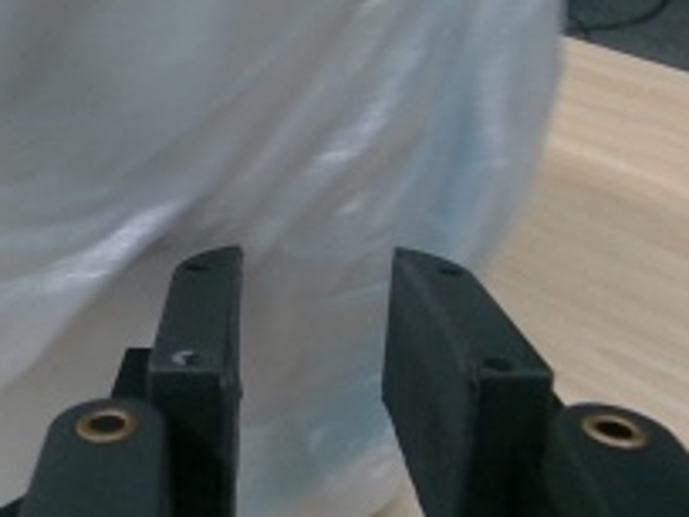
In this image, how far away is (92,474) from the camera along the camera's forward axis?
61 millimetres

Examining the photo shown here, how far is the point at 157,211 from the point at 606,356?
0.673 feet

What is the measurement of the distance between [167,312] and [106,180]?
0.183 feet

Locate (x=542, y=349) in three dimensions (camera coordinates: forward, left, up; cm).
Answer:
(29.0, -7.3, -3.4)

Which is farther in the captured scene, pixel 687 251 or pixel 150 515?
pixel 687 251

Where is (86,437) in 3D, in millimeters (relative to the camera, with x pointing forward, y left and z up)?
(66, 24, -17)

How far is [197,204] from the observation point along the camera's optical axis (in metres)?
0.14

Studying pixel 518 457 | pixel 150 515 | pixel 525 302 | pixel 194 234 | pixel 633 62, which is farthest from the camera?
pixel 633 62

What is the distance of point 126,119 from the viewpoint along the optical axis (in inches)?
5.02

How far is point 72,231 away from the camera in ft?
0.43

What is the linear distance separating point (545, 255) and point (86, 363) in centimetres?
22.8

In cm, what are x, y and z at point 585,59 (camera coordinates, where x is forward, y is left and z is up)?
(41.1, -12.7, 10.6)

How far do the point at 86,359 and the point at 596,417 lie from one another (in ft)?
0.32

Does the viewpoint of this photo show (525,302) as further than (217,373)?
Yes

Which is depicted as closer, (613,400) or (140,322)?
(140,322)

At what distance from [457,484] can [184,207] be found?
7.8 cm

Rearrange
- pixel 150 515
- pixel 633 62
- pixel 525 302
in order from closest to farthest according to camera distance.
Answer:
pixel 150 515
pixel 525 302
pixel 633 62

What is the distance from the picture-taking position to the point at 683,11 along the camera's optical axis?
164.1 cm

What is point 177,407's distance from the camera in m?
0.07

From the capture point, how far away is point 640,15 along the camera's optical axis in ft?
5.40

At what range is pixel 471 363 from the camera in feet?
0.26

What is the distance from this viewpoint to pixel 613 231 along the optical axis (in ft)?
1.08
